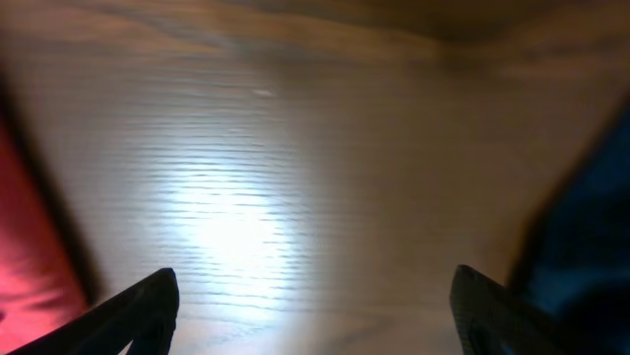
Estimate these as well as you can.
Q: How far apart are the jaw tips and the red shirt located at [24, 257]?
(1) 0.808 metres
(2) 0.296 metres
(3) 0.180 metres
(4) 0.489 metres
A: 3
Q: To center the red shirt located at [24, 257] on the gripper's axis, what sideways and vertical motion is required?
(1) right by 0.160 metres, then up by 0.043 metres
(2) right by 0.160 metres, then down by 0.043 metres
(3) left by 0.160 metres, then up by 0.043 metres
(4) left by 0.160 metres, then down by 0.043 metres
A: 4
